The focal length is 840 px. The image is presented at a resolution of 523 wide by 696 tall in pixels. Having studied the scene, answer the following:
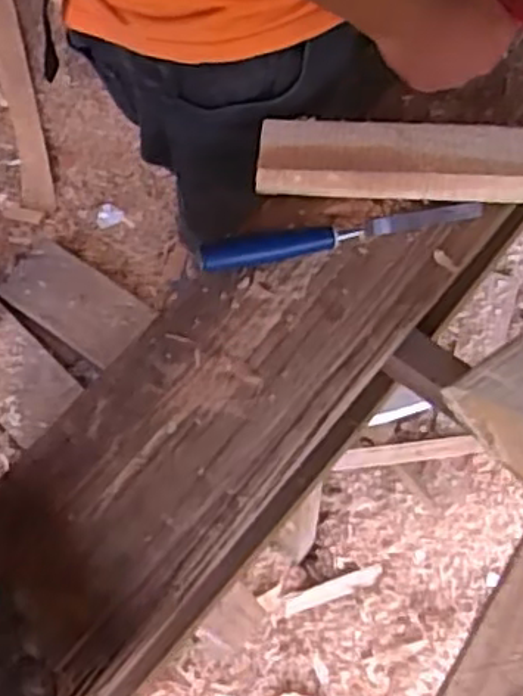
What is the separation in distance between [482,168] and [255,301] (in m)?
0.201

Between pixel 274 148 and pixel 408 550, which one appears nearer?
pixel 274 148

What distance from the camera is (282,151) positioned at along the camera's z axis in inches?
25.47

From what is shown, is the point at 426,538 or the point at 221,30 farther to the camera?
the point at 426,538

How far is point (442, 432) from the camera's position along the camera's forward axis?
4.119 feet

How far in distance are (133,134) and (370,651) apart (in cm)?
90.3

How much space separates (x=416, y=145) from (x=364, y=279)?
112 mm

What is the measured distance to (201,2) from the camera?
569 mm

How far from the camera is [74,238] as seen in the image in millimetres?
1375

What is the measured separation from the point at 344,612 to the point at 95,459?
0.739m

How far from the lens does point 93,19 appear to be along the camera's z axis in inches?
24.28

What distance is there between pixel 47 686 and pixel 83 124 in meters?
1.165

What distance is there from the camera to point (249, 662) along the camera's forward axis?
48.23 inches

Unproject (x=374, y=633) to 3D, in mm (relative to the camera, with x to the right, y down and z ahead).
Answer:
(162, 405, 1250)

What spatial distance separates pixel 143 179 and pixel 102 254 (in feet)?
0.524

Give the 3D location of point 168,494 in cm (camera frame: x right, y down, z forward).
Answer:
(-6.6, 10.3, 60.4)

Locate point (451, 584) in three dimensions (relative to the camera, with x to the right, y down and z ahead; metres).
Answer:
(0.285, 0.353, 1.309)

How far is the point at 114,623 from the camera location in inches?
22.61

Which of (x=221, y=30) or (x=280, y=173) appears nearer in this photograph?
(x=221, y=30)

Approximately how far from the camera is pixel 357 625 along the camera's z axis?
124.6 cm

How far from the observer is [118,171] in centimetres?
141.9

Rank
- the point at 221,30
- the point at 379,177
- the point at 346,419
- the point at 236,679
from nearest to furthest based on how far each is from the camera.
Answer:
1. the point at 221,30
2. the point at 379,177
3. the point at 346,419
4. the point at 236,679

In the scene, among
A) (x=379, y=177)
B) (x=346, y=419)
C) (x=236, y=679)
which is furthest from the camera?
(x=236, y=679)
